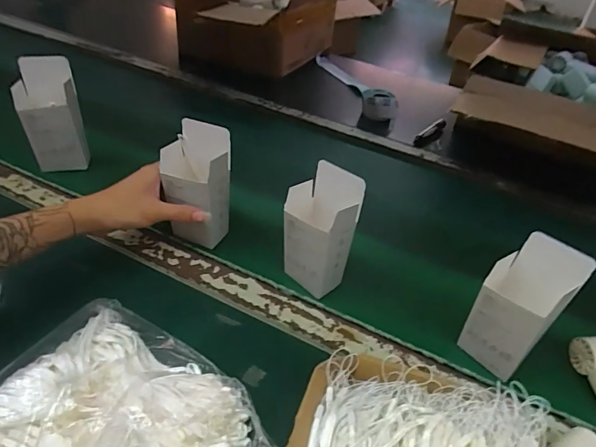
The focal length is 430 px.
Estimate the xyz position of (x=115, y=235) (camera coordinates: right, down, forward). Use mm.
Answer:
(-230, 15, 560)

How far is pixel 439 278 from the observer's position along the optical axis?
59.7 centimetres

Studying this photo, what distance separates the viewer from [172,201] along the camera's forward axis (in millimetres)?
530

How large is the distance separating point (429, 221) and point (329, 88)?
1.525 feet

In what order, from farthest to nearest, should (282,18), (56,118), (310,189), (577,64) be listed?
1. (282,18)
2. (577,64)
3. (56,118)
4. (310,189)

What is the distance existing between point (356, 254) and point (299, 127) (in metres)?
0.350

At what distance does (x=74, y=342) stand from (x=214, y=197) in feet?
0.707

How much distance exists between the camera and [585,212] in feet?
2.290

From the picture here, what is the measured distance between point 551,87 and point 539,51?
13.7 cm

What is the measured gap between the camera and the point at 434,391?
38.5cm

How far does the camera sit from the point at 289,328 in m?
0.476

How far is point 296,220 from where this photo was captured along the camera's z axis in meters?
0.478

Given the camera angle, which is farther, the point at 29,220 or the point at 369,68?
the point at 369,68

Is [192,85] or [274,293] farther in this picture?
[192,85]

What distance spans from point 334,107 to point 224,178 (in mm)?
623

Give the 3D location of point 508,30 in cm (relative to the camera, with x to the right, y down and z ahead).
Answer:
(45.9, -42.1, 92.0)

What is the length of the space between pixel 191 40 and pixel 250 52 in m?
0.162

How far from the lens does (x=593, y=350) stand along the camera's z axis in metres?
0.442

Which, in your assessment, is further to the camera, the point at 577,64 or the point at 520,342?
the point at 577,64

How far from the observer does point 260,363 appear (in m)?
0.444

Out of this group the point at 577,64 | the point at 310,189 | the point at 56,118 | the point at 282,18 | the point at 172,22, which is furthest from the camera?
the point at 172,22

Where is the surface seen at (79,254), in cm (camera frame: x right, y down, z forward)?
(-26.2, 3.7, 53.6)

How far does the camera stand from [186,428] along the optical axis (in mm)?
351
